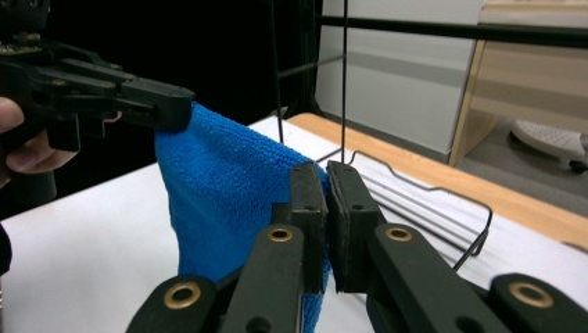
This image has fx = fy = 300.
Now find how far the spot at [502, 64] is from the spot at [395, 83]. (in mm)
approximately 461 millimeters
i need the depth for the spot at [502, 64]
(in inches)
approximately 47.1 inches
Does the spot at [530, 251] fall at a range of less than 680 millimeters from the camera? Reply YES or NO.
YES
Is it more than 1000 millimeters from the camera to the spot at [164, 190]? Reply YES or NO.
NO
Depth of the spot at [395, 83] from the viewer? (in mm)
approximately 1532 millimeters
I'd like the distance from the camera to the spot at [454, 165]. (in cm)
approximately 152.7 centimeters
